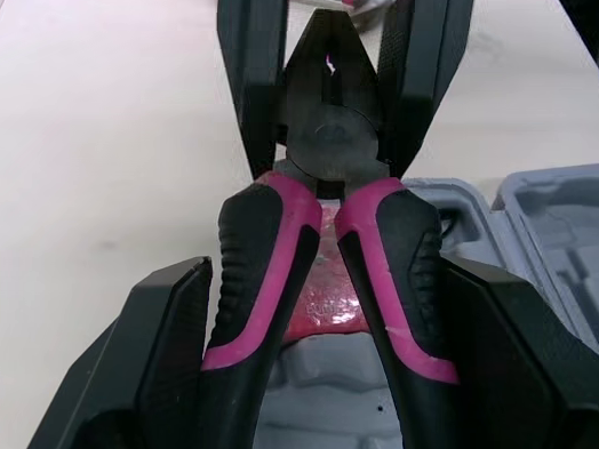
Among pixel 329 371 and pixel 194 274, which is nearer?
pixel 194 274

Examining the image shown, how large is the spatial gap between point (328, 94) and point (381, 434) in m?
0.132

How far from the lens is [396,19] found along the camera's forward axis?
0.111 meters

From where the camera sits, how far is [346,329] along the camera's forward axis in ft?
0.575

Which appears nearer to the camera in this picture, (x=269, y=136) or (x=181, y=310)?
(x=181, y=310)

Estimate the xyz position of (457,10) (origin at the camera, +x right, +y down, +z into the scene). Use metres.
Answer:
(0.035, -0.048, 0.102)

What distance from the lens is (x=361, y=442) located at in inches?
6.82

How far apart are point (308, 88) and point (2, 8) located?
1.151 feet

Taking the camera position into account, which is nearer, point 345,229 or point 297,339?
point 345,229

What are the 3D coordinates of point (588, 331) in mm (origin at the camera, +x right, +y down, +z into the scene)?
(129, 48, 203)

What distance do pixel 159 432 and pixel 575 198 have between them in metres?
0.239

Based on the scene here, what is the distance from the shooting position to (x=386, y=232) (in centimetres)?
8.4

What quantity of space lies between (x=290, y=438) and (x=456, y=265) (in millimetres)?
121

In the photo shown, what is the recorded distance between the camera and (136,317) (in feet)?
0.214

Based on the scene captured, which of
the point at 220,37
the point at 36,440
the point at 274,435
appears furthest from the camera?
the point at 274,435

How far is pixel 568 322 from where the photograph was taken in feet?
0.662

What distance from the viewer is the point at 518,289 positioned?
70 mm

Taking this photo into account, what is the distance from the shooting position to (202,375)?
7.3cm

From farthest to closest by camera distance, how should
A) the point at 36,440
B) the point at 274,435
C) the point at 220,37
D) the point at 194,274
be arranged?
the point at 274,435, the point at 220,37, the point at 194,274, the point at 36,440

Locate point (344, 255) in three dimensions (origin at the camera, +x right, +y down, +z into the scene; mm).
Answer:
(9, 6, 91)

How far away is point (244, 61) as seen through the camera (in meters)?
0.102

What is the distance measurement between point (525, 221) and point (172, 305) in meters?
0.193

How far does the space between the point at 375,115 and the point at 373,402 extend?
0.384 feet
